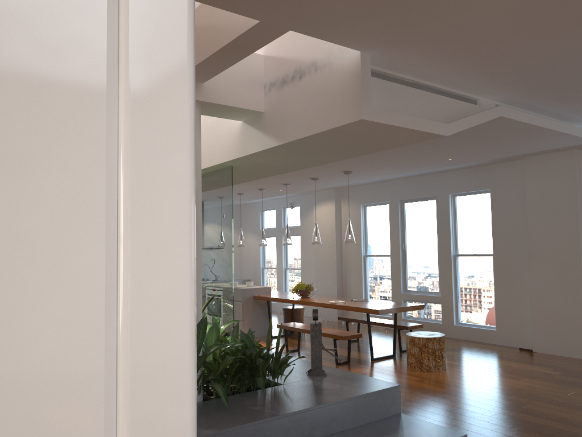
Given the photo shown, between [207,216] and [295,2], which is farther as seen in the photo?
[207,216]

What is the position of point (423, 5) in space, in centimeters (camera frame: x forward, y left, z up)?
(264, -69, 111)

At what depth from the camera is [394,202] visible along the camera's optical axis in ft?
30.3

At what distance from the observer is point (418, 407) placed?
4587 millimetres

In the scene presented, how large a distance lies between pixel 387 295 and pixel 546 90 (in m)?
5.84

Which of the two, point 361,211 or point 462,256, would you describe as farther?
point 361,211

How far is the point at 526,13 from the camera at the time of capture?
275cm

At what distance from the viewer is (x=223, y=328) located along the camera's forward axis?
14.7 ft

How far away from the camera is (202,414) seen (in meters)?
3.34

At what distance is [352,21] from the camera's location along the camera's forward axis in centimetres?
280

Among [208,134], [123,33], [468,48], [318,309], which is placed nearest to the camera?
[123,33]

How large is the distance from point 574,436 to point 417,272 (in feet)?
16.6

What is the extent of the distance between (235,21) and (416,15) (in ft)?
3.43

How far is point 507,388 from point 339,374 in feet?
6.64

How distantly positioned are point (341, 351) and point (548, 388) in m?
2.79

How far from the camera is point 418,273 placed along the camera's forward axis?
29.0 ft

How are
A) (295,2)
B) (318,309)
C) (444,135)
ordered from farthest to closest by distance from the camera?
1. (318,309)
2. (444,135)
3. (295,2)

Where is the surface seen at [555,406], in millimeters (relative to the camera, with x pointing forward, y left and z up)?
(4551, -2384, -1696)

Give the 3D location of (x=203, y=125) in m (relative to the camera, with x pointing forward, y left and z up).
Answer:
(4.99, 0.86, 0.92)

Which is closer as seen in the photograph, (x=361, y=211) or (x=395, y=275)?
(x=395, y=275)

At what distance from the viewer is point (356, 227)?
10009mm

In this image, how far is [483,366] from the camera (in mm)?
6129

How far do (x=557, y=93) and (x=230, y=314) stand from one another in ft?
11.3
